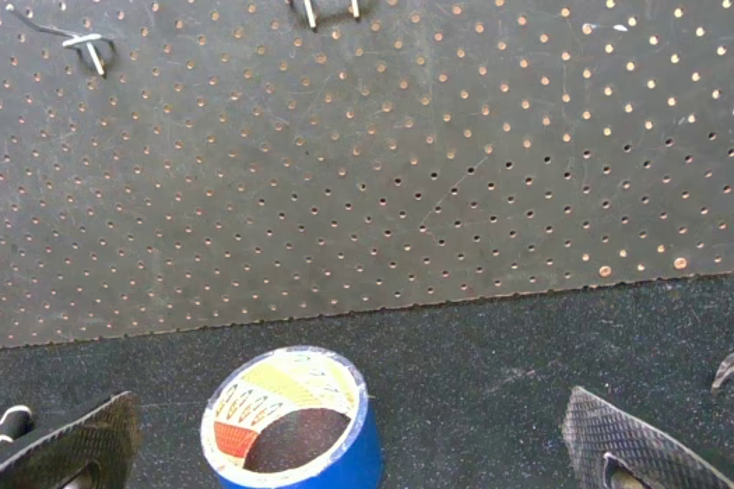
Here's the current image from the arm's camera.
Imagine someone sliding the grey perforated pegboard at (x=445, y=151) over to the tape roll at (x=290, y=432). Right or left, in the image? left
Determine whether a 9 centimetres forward translation of the gripper moves the fingertips beyond the point level with the tape roll at (x=290, y=432). Yes or no? no
